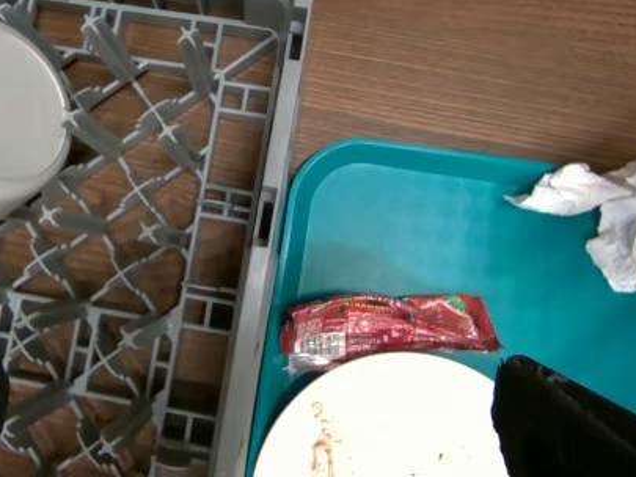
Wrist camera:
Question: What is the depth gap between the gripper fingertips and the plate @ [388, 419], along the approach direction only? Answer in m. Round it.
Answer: about 0.15 m

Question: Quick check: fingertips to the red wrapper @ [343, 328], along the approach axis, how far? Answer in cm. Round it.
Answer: about 17 cm

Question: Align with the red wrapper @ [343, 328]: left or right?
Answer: right

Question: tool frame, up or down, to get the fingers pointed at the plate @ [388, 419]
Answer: down

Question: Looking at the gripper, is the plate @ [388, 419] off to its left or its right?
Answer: right

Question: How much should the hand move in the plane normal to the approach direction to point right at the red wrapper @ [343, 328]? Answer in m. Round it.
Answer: right by 0.06 m and down by 0.14 m

